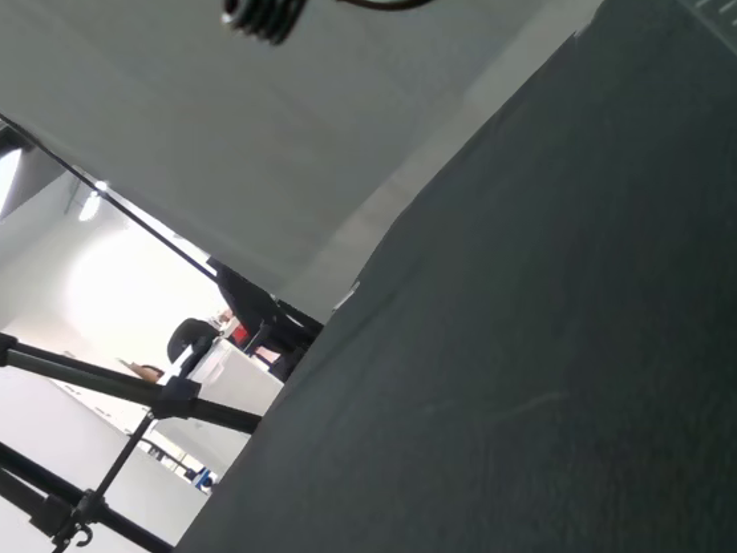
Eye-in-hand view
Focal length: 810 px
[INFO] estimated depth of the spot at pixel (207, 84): 1649 mm.
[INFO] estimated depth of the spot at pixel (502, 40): 1500 mm.
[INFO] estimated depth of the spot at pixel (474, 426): 264 mm.
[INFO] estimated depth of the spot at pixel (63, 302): 7140 mm.
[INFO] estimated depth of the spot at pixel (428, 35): 1511 mm.
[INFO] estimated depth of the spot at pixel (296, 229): 1839 mm.
